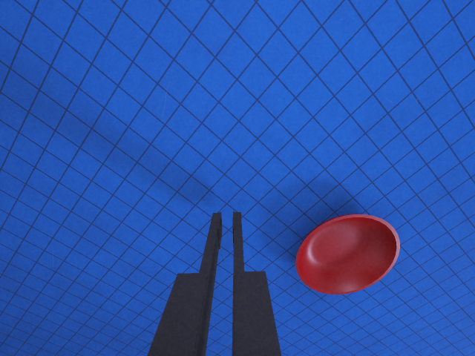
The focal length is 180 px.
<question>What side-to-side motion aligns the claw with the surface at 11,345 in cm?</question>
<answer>left: 29.3</answer>
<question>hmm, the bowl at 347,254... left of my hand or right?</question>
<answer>right</answer>
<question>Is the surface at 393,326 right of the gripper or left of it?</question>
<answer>right</answer>
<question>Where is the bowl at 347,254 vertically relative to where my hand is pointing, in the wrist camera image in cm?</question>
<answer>down: 4.7</answer>
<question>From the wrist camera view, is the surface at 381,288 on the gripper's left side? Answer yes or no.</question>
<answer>no</answer>
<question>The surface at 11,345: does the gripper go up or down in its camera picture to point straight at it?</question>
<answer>down</answer>
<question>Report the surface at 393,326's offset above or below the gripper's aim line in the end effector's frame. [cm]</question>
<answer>down: 17.2</answer>
